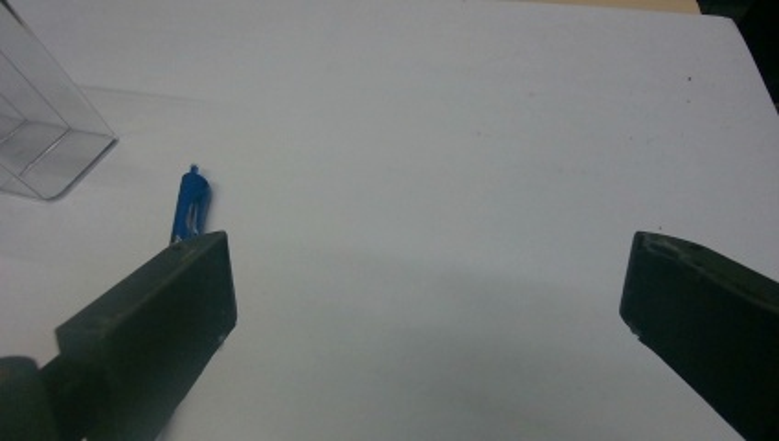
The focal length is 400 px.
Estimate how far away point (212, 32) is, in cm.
35.1
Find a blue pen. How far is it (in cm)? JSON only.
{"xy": [195, 188], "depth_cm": 22.1}
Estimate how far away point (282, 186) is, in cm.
22.6
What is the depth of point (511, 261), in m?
0.184
